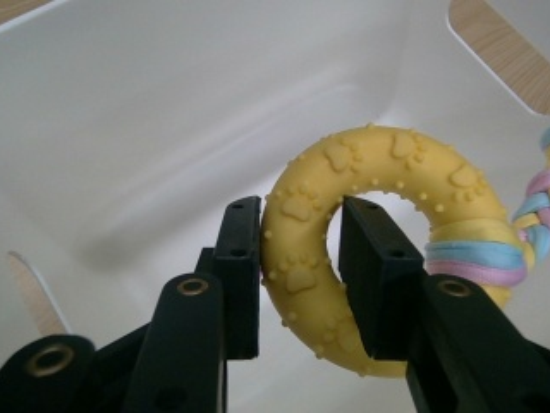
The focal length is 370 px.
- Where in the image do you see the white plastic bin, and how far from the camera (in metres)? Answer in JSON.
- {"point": [116, 110], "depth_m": 0.184}
